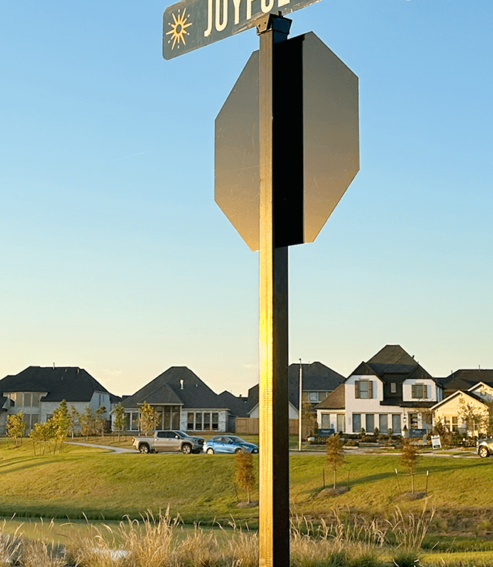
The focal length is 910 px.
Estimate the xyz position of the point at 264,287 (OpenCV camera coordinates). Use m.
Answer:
(0.07, 0.02, 3.61)

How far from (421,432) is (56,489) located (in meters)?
37.6

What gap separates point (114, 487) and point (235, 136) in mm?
41454

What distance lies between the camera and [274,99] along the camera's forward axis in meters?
3.76

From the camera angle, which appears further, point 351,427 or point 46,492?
point 351,427

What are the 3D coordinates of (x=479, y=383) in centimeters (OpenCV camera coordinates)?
(1796, 771, 7196)

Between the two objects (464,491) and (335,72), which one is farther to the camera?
(464,491)

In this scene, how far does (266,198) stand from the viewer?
3654 millimetres

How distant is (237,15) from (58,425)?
55.5 m

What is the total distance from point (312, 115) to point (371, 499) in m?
35.3

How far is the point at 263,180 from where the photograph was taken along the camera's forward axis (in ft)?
12.1

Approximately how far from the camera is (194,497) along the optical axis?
40.2 meters

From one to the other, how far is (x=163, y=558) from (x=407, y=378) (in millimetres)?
69940

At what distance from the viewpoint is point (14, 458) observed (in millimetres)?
57220

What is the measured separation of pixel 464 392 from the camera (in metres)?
69.9

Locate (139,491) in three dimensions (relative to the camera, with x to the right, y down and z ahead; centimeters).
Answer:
(-501, 967, 4231)

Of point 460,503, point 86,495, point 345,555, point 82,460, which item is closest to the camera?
point 345,555

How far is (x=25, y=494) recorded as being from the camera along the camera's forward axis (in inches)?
1731

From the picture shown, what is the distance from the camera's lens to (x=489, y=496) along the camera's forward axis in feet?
120

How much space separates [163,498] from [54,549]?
93.1ft

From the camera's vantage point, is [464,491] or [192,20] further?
[464,491]

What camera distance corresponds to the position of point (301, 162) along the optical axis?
3.74 meters

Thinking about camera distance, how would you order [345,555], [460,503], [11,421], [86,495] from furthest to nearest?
[11,421] > [86,495] > [460,503] > [345,555]
